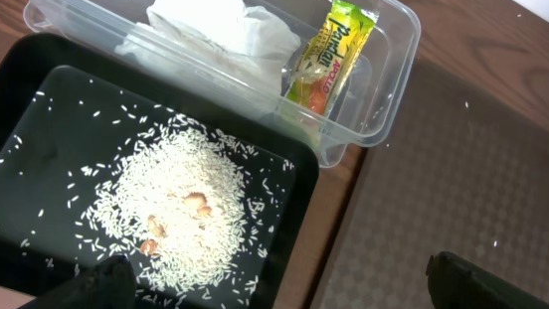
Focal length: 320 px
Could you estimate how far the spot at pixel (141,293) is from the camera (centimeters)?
Roughly 27.9 cm.
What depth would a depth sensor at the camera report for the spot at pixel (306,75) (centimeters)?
Roughly 31.7 cm.
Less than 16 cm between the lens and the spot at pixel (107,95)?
No.
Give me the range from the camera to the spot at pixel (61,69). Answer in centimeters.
Roughly 29.6 cm.
